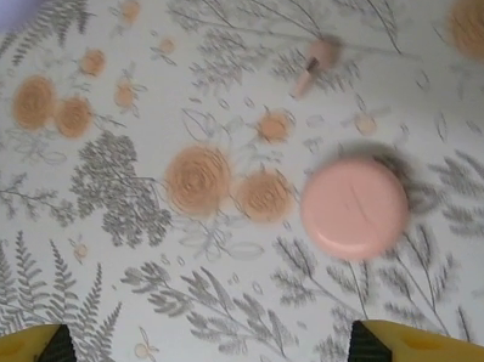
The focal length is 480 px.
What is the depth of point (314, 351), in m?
0.234
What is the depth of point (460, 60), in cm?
22.6
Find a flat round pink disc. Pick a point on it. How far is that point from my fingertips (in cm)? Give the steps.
Where the fingertips would meet: pixel (212, 344), depth ≈ 9.3 cm
Flat round pink disc: pixel (353, 208), depth ≈ 21.7 cm
Forward = object depth − fingertip depth = 21.7 − 9.3 = 12.4 cm
Right of the fingertips ≈ 6.6 cm
Down from the fingertips ≈ -1.5 cm
Distance = √(forward² + right² + down²) = √(12.4² + 6.6² + (-1.5)²) = 14.1 cm
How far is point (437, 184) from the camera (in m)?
0.222
